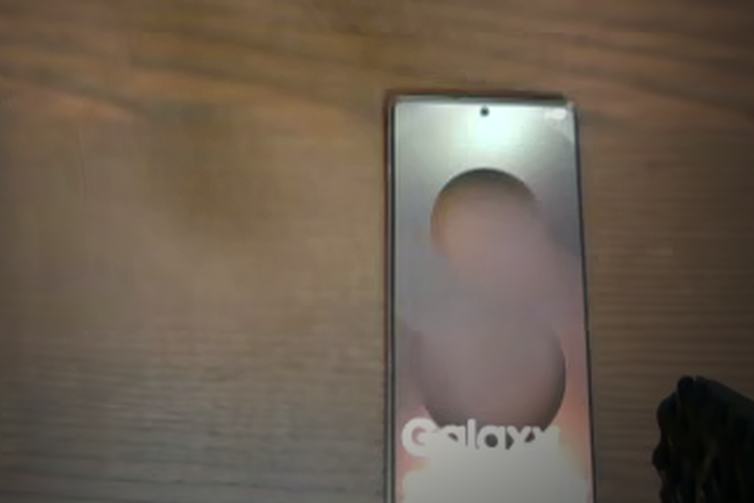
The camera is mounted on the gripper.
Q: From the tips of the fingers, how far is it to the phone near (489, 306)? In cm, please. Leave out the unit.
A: 20.5
